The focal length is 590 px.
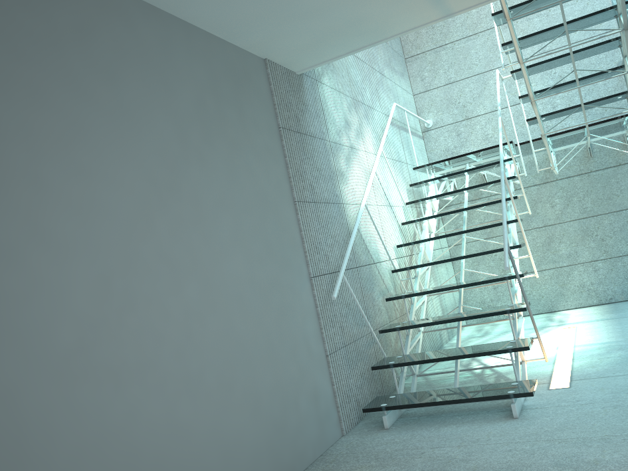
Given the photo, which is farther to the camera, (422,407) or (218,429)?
(422,407)

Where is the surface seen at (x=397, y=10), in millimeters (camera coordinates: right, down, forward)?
(412, -1107, 2866)

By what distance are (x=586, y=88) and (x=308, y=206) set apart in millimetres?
3602

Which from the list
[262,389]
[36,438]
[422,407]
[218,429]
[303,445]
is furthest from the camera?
[422,407]

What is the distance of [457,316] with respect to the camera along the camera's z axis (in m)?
3.32

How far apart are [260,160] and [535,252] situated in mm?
3722

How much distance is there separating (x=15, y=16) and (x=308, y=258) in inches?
69.6

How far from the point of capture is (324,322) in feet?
10.1

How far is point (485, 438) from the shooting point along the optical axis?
2.51m

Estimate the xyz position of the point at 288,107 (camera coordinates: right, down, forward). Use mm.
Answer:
(-140, -713, 3250)

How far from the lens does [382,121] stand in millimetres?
4856

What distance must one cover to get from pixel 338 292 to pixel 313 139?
2.99 ft

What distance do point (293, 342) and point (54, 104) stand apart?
1502mm

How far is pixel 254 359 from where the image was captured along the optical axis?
2440 millimetres

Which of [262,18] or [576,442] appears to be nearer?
[576,442]

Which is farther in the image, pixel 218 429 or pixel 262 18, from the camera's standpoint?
pixel 262 18

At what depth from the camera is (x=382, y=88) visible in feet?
16.7

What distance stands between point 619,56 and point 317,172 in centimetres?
357

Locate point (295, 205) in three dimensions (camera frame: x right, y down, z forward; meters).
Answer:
(-0.10, -0.16, 3.08)

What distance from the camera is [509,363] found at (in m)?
3.85

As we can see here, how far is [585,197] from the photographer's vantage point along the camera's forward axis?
215 inches

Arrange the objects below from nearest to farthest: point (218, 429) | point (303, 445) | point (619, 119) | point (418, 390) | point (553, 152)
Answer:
1. point (218, 429)
2. point (303, 445)
3. point (418, 390)
4. point (619, 119)
5. point (553, 152)

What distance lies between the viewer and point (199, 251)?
7.41ft
